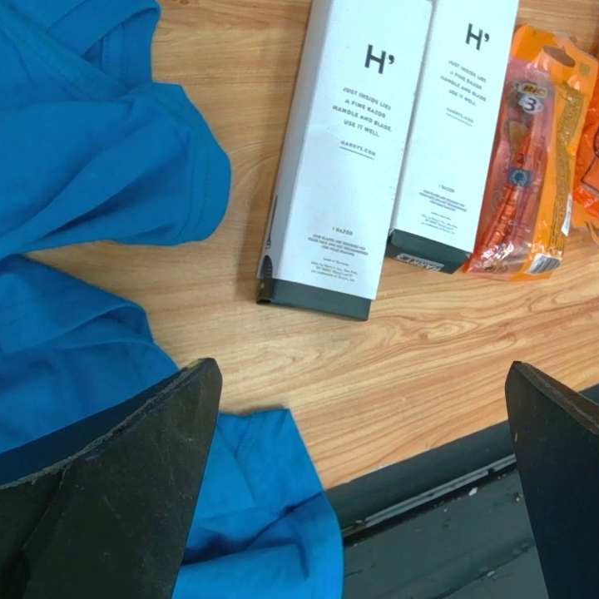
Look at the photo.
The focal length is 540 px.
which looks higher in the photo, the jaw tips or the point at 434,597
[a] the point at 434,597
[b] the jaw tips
b
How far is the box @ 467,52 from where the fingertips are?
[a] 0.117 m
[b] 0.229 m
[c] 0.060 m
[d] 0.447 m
b
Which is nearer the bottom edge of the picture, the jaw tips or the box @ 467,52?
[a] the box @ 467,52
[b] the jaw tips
b
